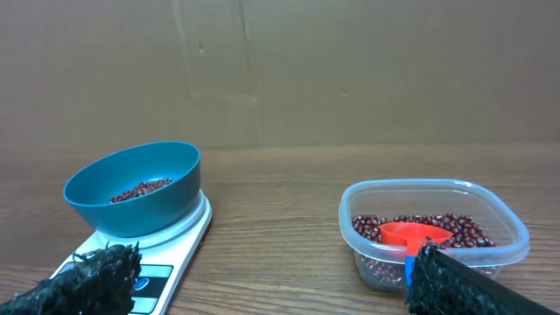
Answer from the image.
how far left or right do the fingers have to go to be in line with the blue bowl at pixel x=154, y=161
Reply in plain English.
The lateral shift required before the jaws line up with the blue bowl at pixel x=154, y=161 is 0.197 m to the left.
how far left or right do the fingers have to go to be in line with the scoop at pixel x=401, y=233
Reply in plain English.
The lateral shift required before the jaws line up with the scoop at pixel x=401, y=233 is 0.121 m to the right.
Range to the blue bowl at pixel x=154, y=161? Reply in plain English.
The distance from the camera to the blue bowl at pixel x=154, y=161 is 0.447 m.
Please estimate how far the scoop at pixel x=401, y=233 lies ahead of the gripper tips along its pointing axis. Reply in plain English.
In the pointing direction, the distance still to close between the jaws and the scoop at pixel x=401, y=233 is 0.151 m.
